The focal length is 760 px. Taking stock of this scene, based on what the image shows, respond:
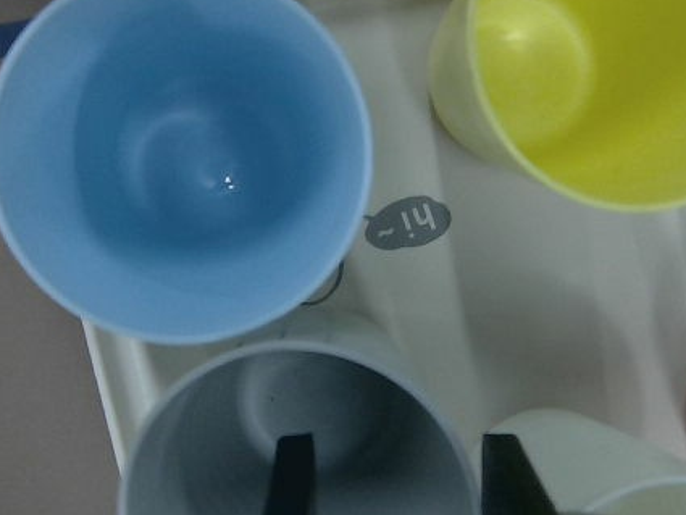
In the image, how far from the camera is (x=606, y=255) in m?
0.249

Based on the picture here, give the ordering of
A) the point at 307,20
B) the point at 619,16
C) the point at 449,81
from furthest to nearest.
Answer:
1. the point at 619,16
2. the point at 449,81
3. the point at 307,20

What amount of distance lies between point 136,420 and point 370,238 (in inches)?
3.71

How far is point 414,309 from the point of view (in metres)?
0.247

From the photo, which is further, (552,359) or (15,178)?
(552,359)

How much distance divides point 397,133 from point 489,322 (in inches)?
2.71

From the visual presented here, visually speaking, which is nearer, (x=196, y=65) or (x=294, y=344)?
(x=294, y=344)

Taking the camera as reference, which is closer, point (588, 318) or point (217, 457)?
point (217, 457)

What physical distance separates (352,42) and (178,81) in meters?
0.056

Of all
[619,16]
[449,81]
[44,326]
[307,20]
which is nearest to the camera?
[307,20]

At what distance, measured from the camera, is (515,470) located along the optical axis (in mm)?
137

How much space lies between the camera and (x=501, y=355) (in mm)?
251

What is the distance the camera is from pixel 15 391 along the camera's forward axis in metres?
0.242

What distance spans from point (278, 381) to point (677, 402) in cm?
13.6

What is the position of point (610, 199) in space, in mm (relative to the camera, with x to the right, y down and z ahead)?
(59, -13, 165)

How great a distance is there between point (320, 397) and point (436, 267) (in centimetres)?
5.6

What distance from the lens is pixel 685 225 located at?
248 millimetres

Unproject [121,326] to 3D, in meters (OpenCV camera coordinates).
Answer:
(-0.044, 0.014, 0.152)

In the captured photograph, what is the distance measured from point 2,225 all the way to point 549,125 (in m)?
0.163

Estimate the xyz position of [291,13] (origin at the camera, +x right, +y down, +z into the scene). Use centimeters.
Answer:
(-1.1, -4.9, 15.0)

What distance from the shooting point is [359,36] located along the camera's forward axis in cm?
23.1

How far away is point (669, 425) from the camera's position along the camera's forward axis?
0.261m

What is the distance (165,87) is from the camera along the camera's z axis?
0.702 ft
